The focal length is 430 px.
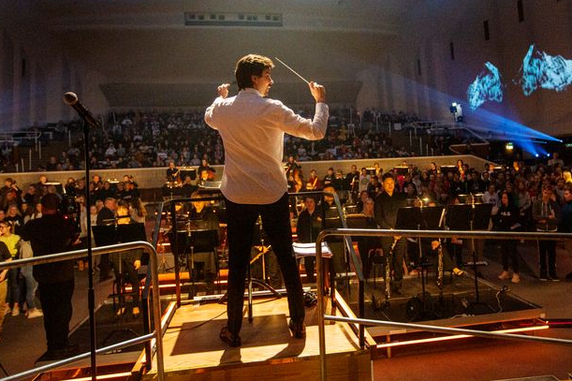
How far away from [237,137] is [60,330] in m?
4.27

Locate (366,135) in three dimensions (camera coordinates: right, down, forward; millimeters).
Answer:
(4413, -3029, 23653)

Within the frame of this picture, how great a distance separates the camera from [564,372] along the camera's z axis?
16.3 feet

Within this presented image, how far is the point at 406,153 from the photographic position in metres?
21.5

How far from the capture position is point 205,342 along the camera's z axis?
2888 millimetres

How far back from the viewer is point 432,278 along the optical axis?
26.1 ft

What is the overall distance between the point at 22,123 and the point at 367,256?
2120 centimetres

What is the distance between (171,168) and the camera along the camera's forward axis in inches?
547

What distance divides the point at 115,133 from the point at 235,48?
9.40 meters

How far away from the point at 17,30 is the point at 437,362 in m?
24.4

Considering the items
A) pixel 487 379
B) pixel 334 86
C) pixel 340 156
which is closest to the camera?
pixel 487 379

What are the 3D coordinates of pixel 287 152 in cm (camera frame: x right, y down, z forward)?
(9, -180, 2031)

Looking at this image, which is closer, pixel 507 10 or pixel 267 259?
pixel 267 259

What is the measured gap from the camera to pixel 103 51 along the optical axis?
1080 inches

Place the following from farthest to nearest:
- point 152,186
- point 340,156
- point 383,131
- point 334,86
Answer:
point 334,86 → point 383,131 → point 340,156 → point 152,186

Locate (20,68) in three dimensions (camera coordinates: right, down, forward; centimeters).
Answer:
(-1319, -605, 2172)

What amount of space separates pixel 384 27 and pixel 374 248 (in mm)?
24695

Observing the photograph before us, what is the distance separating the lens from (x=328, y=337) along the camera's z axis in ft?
9.40

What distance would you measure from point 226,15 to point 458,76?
13842 mm

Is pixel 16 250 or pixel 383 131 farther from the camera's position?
pixel 383 131

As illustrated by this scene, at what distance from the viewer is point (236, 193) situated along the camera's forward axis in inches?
99.3

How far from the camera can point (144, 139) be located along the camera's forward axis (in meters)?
22.9

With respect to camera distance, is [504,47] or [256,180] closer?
[256,180]
